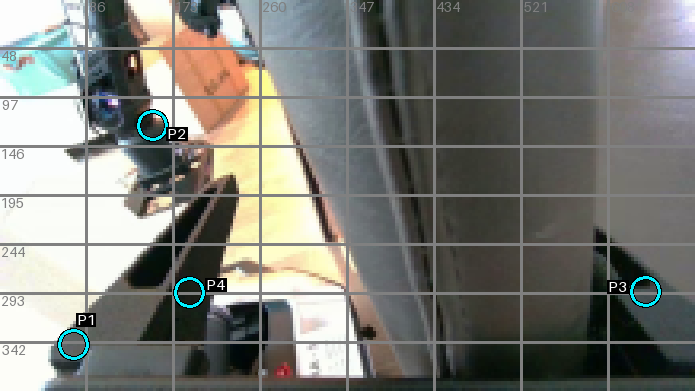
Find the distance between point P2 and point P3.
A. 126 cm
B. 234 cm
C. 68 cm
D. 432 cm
C
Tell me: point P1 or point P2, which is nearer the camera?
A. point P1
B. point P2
A
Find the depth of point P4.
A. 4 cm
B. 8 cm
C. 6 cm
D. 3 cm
B
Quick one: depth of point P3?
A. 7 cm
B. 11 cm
A
